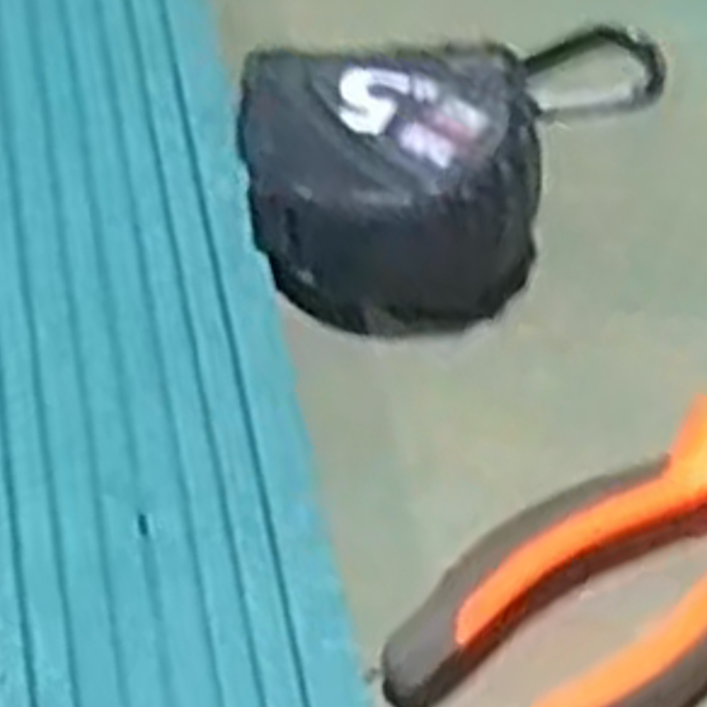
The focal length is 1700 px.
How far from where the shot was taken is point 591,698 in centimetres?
34.3

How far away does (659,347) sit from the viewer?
1.390 feet

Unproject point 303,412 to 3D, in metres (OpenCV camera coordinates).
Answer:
(-0.012, 0.014, 0.400)

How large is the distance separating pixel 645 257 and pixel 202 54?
0.13 m

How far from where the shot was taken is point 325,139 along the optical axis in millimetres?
407

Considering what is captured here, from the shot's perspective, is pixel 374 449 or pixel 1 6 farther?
pixel 1 6

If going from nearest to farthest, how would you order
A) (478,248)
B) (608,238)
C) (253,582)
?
(253,582), (478,248), (608,238)

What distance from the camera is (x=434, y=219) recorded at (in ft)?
1.30

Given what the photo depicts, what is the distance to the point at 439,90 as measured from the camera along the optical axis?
1.357 ft

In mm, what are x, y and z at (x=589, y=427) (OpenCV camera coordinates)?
(57, 18, 407)

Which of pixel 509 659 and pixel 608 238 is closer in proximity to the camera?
pixel 509 659

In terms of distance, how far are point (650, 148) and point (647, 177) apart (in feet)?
0.04

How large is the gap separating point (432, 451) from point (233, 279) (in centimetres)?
6.6

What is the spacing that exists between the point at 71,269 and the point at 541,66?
0.14m

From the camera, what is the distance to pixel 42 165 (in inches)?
17.25

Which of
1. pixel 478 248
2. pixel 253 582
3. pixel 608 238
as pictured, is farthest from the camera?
pixel 608 238

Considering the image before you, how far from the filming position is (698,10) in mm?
505

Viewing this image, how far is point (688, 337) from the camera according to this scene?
1.400 ft

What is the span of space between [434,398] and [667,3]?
0.543ft

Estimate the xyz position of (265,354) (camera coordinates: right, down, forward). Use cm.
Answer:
(-2.1, 0.0, 40.9)

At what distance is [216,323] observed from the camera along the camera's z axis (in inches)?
16.19

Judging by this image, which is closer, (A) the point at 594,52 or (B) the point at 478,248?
(B) the point at 478,248

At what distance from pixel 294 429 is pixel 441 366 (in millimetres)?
43
